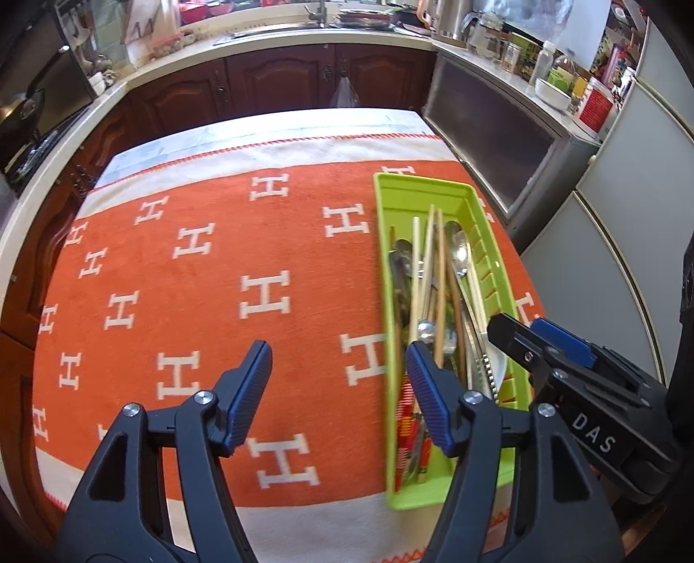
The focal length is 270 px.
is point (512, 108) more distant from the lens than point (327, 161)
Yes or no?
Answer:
yes
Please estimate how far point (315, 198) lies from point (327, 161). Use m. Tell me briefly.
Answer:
roughly 0.080 m
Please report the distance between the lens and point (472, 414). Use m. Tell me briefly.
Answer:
0.068 m.
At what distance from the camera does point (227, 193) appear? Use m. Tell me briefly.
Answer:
About 0.312 m.
